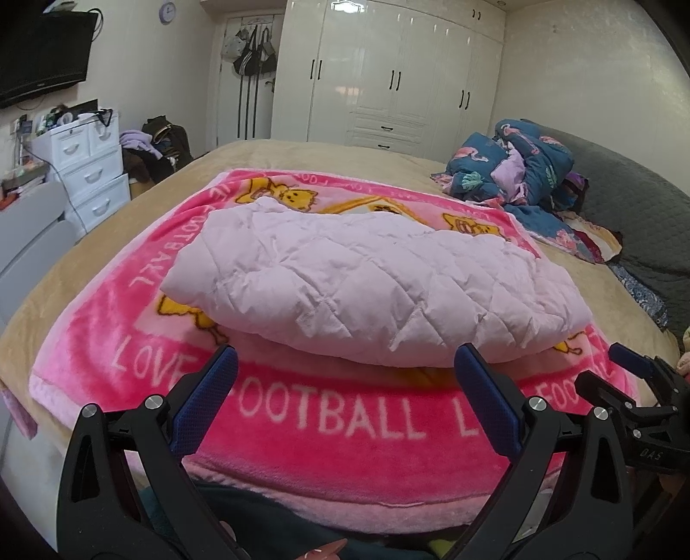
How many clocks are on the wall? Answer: There is one clock on the wall.
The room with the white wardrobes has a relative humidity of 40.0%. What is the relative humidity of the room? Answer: It is 40.0%.
Roughly how far is the bright pink printed blanket at 328,414 from the point at 364,105 in the actual scene in m? Just the number. Answer: 2.816
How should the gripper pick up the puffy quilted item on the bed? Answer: Close the jaws on a fold of the fabric near one edge and lift slowly, so the soft padding doesn't slip out or drag the blanket along.
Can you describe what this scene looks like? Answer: This is a bedroom seen from above a large bed, with dark gripper jaws reaching in from the bottom. A light pink quilted item lies on a bright pink blanket with printed lettering, and a heap of patterned blue bedding sits on the far right side of the bed. White wardrobes stand at the back, with a small white chest of drawers and a wall-mounted screen on the left.
